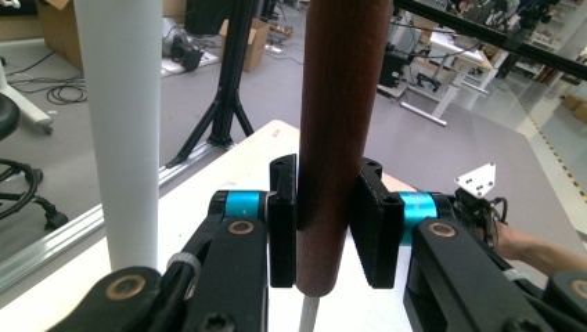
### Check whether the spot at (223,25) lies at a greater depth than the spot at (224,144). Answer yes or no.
yes

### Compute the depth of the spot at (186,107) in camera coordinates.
1.94 m

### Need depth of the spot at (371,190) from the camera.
0.08 m

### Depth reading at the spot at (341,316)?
0.44 m

